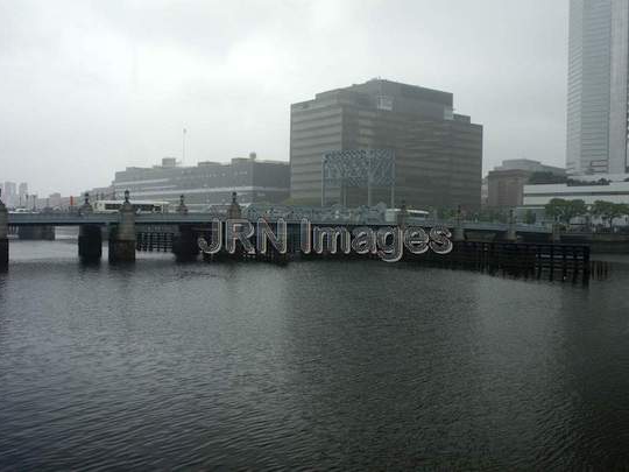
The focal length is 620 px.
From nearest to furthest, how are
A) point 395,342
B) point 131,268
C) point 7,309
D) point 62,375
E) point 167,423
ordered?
point 167,423 → point 62,375 → point 395,342 → point 7,309 → point 131,268

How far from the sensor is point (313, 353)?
3166 cm

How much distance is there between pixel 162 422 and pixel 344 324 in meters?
20.3

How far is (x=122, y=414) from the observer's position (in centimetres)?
2196

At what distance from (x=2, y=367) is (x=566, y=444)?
23460 millimetres

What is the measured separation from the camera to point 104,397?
936 inches

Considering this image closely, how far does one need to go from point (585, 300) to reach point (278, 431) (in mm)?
42523

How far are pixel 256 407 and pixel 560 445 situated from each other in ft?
34.5

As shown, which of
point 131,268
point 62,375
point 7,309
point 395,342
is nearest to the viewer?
point 62,375

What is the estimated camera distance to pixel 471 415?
73.6ft

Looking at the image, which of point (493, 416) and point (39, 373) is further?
point (39, 373)

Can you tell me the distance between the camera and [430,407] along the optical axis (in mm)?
23280

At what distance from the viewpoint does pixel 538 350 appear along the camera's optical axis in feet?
109

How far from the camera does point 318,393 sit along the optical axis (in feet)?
81.6

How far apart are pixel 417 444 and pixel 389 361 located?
34.6 ft

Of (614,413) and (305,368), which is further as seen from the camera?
(305,368)

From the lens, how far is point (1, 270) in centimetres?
7345

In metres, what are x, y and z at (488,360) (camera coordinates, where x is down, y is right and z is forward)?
(6.20, 8.65, 30.73)

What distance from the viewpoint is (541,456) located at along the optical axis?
1889 centimetres

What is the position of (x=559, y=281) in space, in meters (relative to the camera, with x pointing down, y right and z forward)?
(5.29, 28.51, 71.79)

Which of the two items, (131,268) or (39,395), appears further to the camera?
(131,268)

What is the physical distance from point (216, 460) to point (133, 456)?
2.46m

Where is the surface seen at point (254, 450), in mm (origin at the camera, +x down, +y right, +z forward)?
(6535, -1826, 18990)
